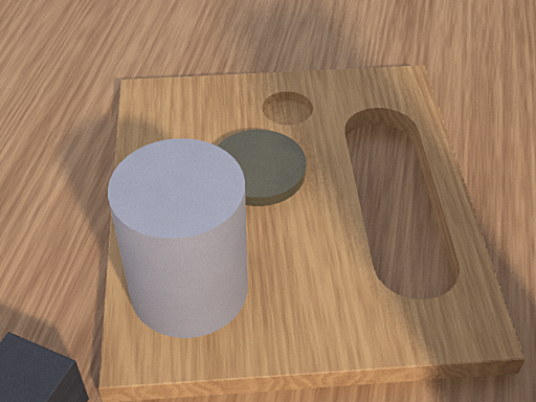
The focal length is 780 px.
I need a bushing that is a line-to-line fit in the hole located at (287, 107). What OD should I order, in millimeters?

29

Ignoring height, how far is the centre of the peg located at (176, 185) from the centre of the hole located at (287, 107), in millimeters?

133

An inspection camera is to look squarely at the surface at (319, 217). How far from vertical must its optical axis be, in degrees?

0

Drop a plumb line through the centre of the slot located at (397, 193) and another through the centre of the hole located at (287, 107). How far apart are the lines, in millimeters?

85

